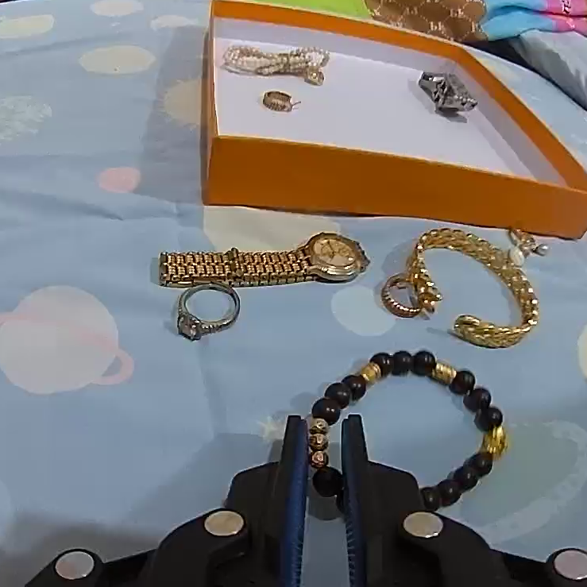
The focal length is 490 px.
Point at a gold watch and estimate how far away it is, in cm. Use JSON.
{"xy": [330, 257], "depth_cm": 18.7}
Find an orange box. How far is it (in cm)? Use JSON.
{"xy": [488, 175], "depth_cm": 20.6}
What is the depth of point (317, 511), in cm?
12.6
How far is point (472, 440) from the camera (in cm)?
15.2
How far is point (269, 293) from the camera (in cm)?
17.4
